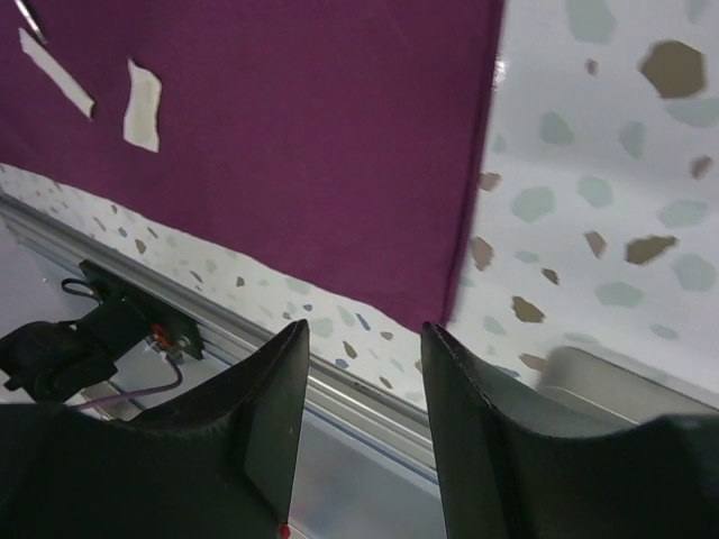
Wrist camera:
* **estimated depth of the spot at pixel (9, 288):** 26.4 in
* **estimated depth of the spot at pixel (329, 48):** 7.9 in
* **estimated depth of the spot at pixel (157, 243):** 16.6 in
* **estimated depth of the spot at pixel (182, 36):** 9.6 in
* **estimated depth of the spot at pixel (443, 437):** 4.3 in
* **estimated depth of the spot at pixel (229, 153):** 11.1 in
